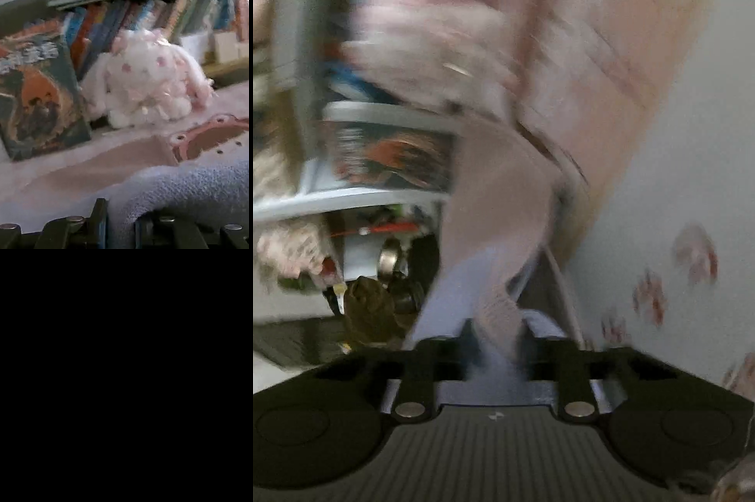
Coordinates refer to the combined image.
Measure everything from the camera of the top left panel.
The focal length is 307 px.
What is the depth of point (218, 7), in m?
0.686
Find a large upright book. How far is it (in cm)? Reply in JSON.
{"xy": [34, 94], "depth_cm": 54.2}
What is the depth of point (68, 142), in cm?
56.0
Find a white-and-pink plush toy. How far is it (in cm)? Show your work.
Pixel: (147, 81)
Opposite edges: (139, 31), (152, 123)
Span in pixels = √((152 - 139)² + (123 - 31)²) = 93 px
True span ≈ 17.0 cm
Distance from the camera = focal length × true span / span in pixels = 307 × 17.0 / 93 = 56.1 cm
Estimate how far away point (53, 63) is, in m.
0.530
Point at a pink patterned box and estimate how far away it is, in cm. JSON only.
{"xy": [208, 141], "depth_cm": 48.8}
